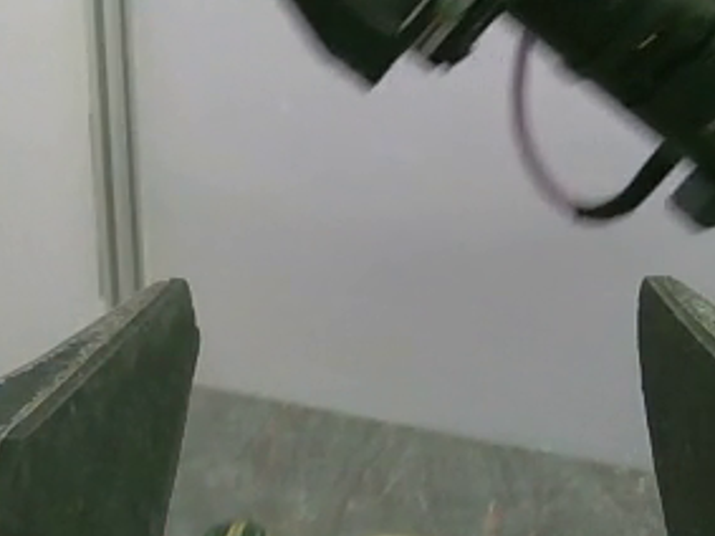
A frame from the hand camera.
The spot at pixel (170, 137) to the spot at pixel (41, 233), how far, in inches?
Estimated: 5.4 inches.
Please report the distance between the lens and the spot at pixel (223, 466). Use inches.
About 30.8 inches from the camera.
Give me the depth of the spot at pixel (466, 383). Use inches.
Its depth is about 34.0 inches.
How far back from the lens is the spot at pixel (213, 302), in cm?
Close to 92.8 centimeters.
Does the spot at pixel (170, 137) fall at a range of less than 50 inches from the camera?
Yes.
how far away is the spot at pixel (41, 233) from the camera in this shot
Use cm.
Looks like 83.7 centimeters.
